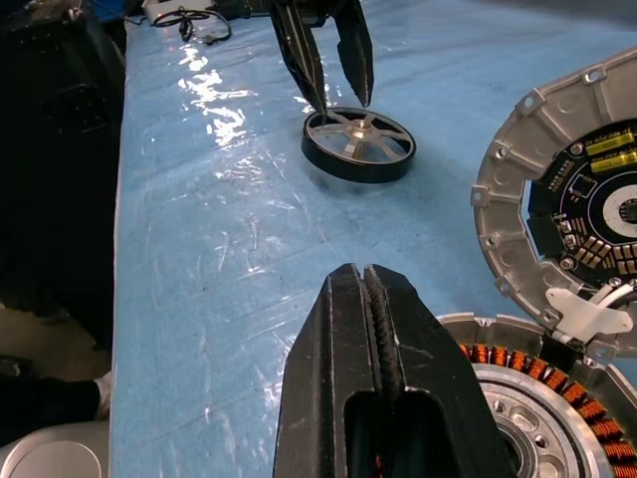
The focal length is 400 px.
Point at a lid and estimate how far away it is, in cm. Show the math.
Pixel: (553, 193)
Edges: (554, 82), (554, 336)
Apparent size = 336 - 82 = 254 px
True size ≈ 8.2 cm
Distance = focal length × true size / apparent size = 400 × 8.2 / 254 = 12.9 cm
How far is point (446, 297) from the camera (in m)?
0.204
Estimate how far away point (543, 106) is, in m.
0.119
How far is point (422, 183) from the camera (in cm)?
28.5
